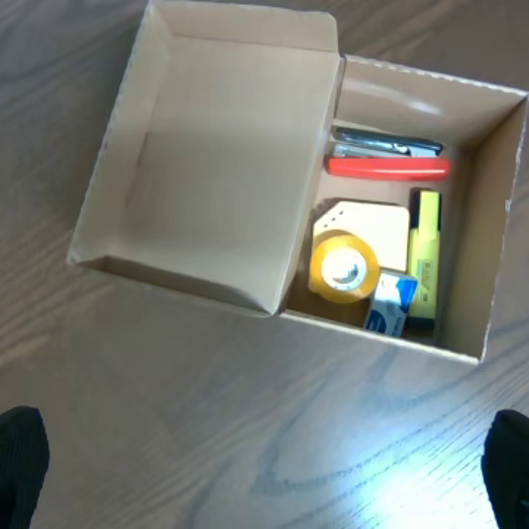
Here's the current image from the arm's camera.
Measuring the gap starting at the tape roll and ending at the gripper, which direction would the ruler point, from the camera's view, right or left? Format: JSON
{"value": "left"}
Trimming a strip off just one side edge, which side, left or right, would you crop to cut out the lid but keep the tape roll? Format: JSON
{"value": "left"}
